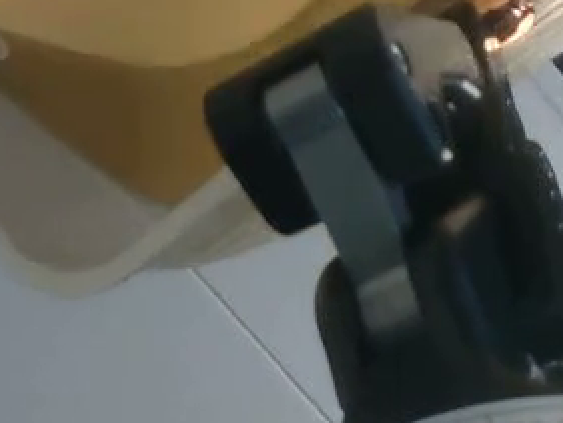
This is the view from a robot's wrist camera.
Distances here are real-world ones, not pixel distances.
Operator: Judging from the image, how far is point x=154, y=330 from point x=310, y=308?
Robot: The distance is about 17 cm.
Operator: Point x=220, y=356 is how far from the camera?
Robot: 131 cm, roughly.
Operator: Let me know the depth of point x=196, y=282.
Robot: Looks like 129 cm.
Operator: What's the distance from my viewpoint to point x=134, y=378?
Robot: 130 cm.
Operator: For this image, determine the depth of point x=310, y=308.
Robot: Estimated at 131 cm.
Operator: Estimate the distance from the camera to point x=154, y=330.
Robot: Looks like 130 cm.
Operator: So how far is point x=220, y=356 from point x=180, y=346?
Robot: Roughly 4 cm.
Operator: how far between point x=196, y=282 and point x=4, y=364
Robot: They're about 22 cm apart.
